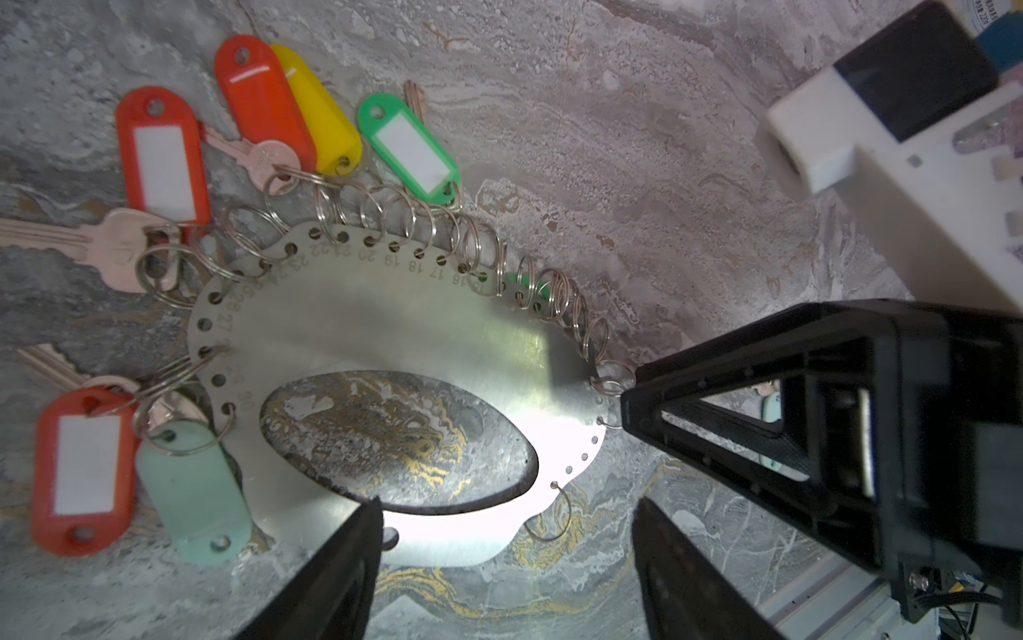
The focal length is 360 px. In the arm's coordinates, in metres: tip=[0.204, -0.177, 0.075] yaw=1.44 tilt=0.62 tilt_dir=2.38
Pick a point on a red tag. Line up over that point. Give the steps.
Red tag: pixel (246, 65)
Going straight down, the gripper lands at: (443, 443)
Gap right in the picture ≈ -0.071 m
Gap up in the picture ≈ 0.135 m
Picture right, in the arm's axes = (cos(yaw), sin(yaw)) = (cos(1.44), sin(1.44)) = (0.130, 0.991)
Picture up, in the arm's axes = (-sin(yaw), cos(yaw)) = (-0.991, 0.130)
Move = gap right × picture right + gap up × picture up = -0.071 × (0.130, 0.991) + 0.135 × (-0.991, 0.130) = (-0.143, -0.053) m
Goal = tip + move = (0.204, -0.177) + (-0.143, -0.053) = (0.061, -0.230) m
Distance to move = √((-0.143)² + (-0.053)²) = 0.153 m
Lined up before the move (within 0.02 m)? 0.153 ≥ 0.02, so no
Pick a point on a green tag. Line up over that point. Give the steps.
Green tag: pixel (406, 145)
Going straight down, the gripper lands at: (443, 443)
Gap right in the picture ≈ -0.016 m
Gap up in the picture ≈ 0.119 m
Picture right, in the arm's axes = (cos(yaw), sin(yaw)) = (cos(1.44), sin(1.44)) = (0.130, 0.991)
Picture up, in the arm's axes = (-sin(yaw), cos(yaw)) = (-0.991, 0.130)
Move = gap right × picture right + gap up × picture up = -0.016 × (0.130, 0.991) + 0.119 × (-0.991, 0.130) = (-0.120, 0.000) m
Goal = tip + move = (0.204, -0.177) + (-0.120, 0.000) = (0.084, -0.177) m
Distance to move = √((-0.120)² + 0.000²) = 0.120 m
Lined up before the move (within 0.02 m)? 0.120 ≥ 0.02, so no
